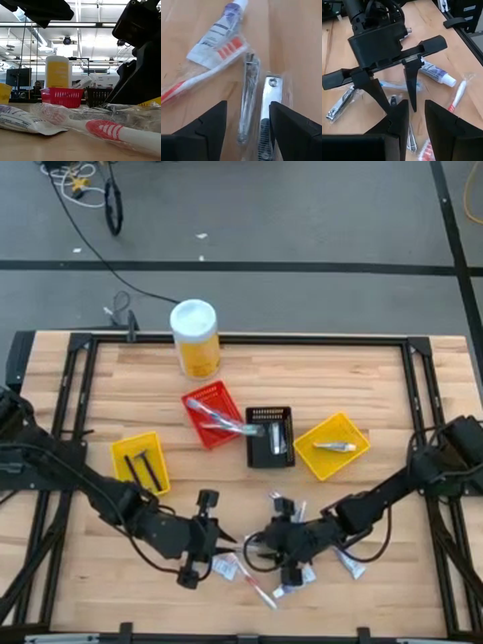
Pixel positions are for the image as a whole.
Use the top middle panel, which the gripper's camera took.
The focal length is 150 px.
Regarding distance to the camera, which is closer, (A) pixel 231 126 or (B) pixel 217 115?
(B) pixel 217 115

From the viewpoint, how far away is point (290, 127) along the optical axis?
7.5cm

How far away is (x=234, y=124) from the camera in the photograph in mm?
122

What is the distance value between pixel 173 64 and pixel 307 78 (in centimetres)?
13.8

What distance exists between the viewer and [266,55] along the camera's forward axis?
6.11 inches

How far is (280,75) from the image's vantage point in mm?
143

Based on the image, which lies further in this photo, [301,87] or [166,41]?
[166,41]

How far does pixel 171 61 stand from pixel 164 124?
70 mm

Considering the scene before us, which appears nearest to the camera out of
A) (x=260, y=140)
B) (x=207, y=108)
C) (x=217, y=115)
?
(x=217, y=115)

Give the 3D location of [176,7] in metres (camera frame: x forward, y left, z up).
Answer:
(0.206, 0.093, 0.106)

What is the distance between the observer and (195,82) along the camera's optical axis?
0.466 ft

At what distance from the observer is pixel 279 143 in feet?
0.292

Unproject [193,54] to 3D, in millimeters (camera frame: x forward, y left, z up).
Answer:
(158, 53, 29)

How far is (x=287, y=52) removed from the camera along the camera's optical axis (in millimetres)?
156

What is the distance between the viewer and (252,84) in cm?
12.6

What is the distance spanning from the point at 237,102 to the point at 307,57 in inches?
3.40

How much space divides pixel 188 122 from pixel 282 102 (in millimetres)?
84

